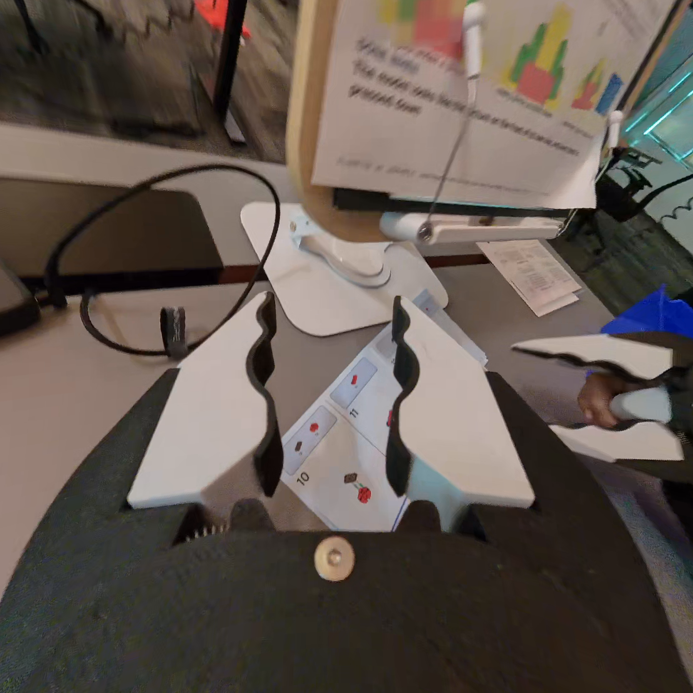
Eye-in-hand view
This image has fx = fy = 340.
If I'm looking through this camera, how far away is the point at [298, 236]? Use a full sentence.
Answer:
The point at [298, 236] is at a depth of 33.2 cm.
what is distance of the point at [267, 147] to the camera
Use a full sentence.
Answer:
The depth of the point at [267, 147] is 166.9 cm.
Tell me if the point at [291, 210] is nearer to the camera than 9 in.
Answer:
no
